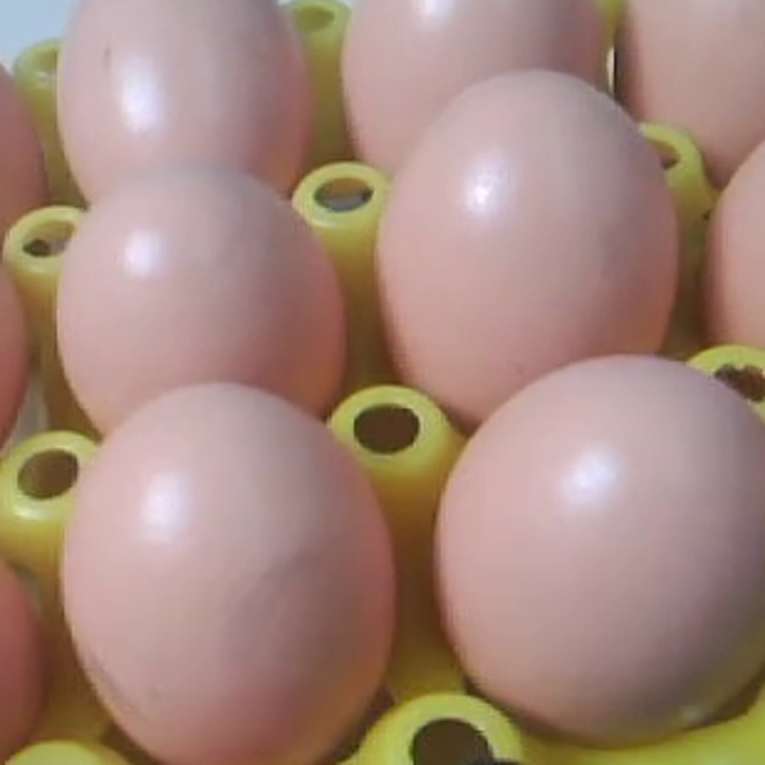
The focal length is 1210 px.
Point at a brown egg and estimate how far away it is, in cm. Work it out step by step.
Pixel: (226, 568)
Endpoints: (63, 584), (392, 584)
Size in pixels = 392 - 63 = 329 px
Actual size ≈ 4.0 cm
Depth = focal length * actual size / size in pixels = 1210 * 4.0 / 329 = 14.7 cm
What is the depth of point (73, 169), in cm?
21.0
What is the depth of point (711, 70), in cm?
19.2
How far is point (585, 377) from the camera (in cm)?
14.2
